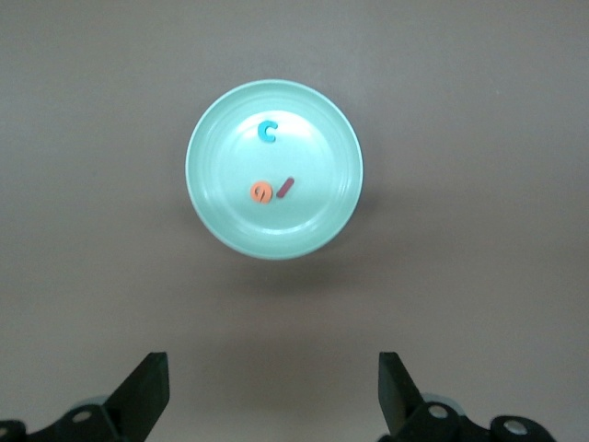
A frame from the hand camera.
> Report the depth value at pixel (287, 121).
approximately 40.3 cm
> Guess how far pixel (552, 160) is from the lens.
approximately 41.6 cm
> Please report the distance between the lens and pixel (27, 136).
approximately 41.2 cm
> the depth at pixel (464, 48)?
approximately 38.9 cm
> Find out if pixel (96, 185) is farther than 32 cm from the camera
yes
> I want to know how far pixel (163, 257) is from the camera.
approximately 44.6 cm
